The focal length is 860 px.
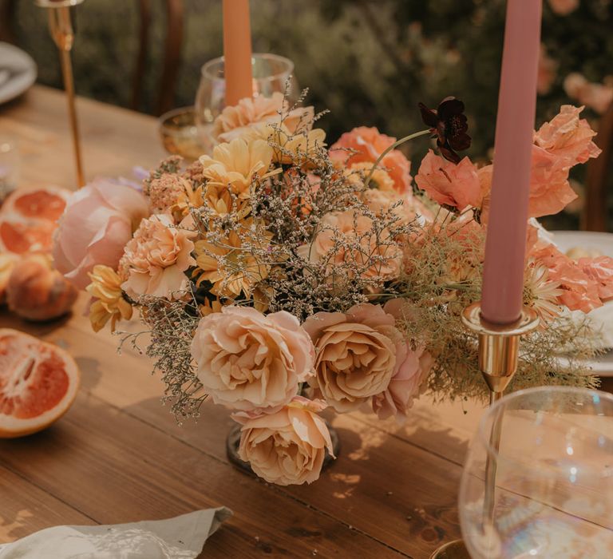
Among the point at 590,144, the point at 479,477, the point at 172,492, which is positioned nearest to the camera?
the point at 479,477

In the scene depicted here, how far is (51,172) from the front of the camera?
1.63 m

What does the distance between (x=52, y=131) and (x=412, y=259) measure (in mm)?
1252

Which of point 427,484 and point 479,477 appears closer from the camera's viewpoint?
point 479,477

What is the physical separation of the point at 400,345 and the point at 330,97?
2.97 meters

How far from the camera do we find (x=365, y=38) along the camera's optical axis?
356 cm

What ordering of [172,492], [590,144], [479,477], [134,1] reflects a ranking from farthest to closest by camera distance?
1. [134,1]
2. [172,492]
3. [590,144]
4. [479,477]

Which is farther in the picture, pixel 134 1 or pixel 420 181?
pixel 134 1

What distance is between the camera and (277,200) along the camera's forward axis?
29.5 inches

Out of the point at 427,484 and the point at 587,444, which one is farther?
the point at 427,484

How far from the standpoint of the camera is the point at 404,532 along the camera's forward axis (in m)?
0.82

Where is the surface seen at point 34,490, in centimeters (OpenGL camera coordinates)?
(-28, -22, -88)

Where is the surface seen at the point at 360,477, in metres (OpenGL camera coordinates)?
(0.06, -0.21, -0.89)

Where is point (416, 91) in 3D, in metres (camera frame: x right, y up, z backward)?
(0.43, 0.74, -3.41)

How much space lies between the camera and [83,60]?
13.7 ft

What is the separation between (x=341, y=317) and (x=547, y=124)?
244mm

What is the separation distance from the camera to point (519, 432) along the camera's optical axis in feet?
1.91

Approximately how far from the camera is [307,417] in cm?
75

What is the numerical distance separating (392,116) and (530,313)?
9.75 ft

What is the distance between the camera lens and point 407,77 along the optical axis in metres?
3.38

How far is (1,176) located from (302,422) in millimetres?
906

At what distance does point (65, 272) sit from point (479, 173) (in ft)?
1.45

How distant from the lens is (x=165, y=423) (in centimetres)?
98
